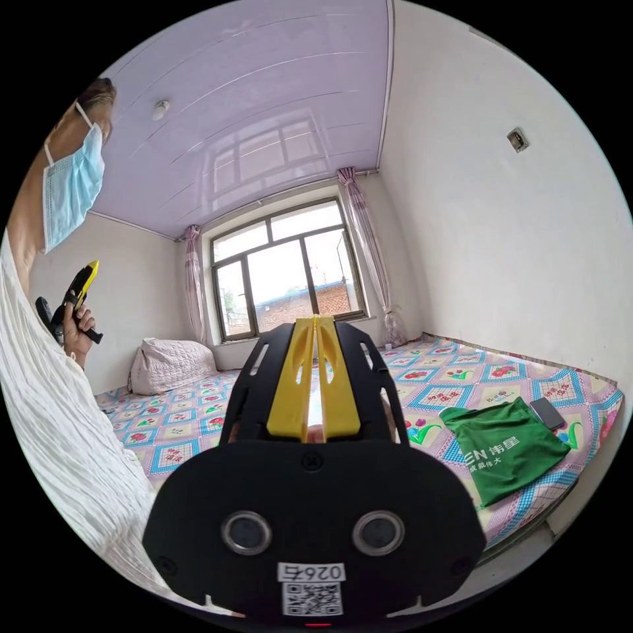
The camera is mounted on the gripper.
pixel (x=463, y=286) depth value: 46 in.
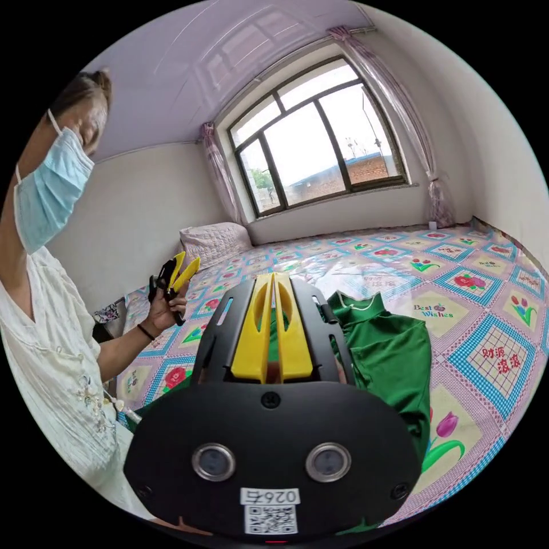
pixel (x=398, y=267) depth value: 25 in.
